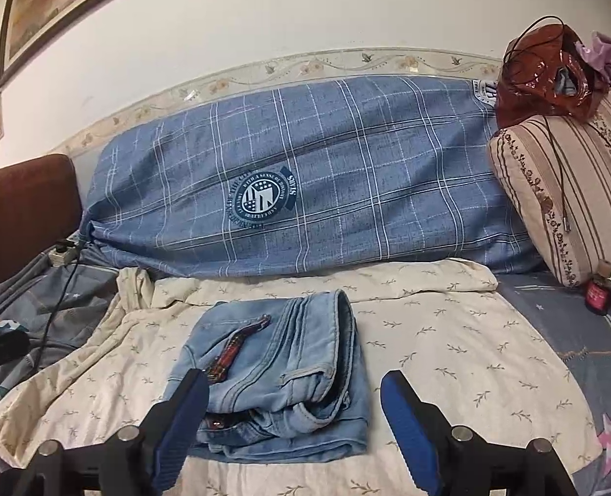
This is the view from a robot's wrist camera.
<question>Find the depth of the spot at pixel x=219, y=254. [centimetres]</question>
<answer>62.6 centimetres</answer>
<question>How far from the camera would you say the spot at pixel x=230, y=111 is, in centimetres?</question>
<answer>66.7 centimetres</answer>
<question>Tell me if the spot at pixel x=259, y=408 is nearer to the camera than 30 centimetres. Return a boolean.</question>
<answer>true</answer>
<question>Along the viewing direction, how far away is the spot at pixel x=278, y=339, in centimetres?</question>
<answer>32.7 centimetres</answer>
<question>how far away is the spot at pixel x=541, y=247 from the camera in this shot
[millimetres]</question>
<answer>432 millimetres</answer>
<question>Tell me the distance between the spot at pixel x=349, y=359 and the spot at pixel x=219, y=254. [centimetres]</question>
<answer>40.9 centimetres</answer>
